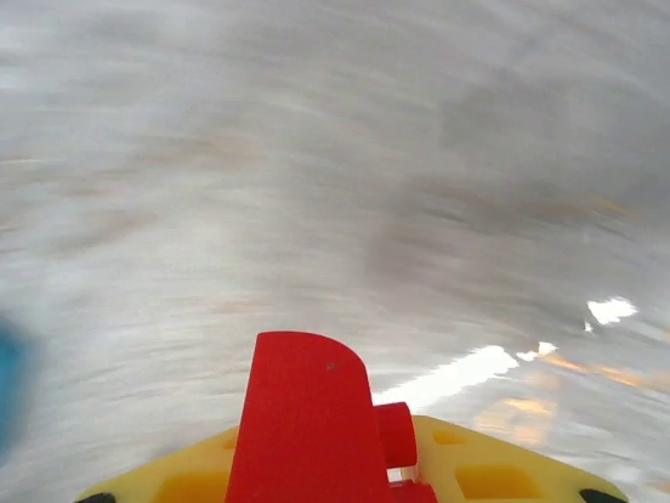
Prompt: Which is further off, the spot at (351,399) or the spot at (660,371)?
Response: Checking the spot at (351,399) against the spot at (660,371), the farther from the camera turns out to be the spot at (660,371).

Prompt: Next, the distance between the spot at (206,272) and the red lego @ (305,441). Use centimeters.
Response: distance from the spot at (206,272) to the red lego @ (305,441) is roughly 9.2 cm

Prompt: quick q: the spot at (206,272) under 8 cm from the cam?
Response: no

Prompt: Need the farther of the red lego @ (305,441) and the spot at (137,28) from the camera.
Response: From the camera's viewpoint, the farther of the red lego @ (305,441) and the spot at (137,28) is the spot at (137,28).

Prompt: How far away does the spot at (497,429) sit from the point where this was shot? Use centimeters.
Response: Looking through the camera, the spot at (497,429) is about 13.0 cm away.

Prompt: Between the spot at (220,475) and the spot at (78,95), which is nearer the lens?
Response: Depth-wise, of the spot at (78,95) and the spot at (220,475), the nearer is the spot at (220,475).

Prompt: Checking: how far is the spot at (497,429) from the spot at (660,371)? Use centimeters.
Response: A string stretched from the spot at (497,429) to the spot at (660,371) would measure 4.4 cm.

